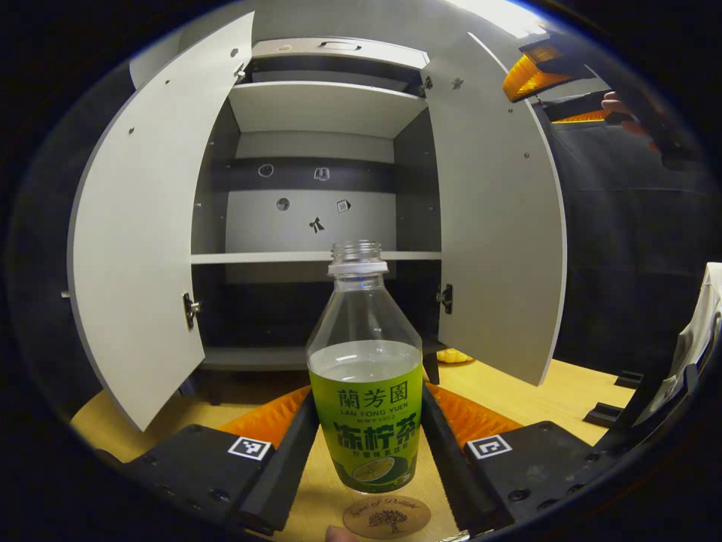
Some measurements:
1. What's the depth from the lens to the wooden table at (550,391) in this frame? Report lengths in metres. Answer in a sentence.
In this image, the depth of the wooden table at (550,391) is roughly 0.33 metres.
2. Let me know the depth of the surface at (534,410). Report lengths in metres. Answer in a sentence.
The surface at (534,410) sits 0.29 metres from the camera.
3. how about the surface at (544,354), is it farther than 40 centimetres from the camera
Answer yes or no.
No.
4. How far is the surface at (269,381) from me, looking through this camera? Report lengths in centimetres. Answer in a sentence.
From where the picture was taken, the surface at (269,381) is about 49 centimetres away.
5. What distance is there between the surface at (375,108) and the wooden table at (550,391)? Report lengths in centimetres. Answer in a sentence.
The estimated distance from the wooden table at (550,391) to the surface at (375,108) is 90 centimetres.
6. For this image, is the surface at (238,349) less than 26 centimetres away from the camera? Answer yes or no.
No.
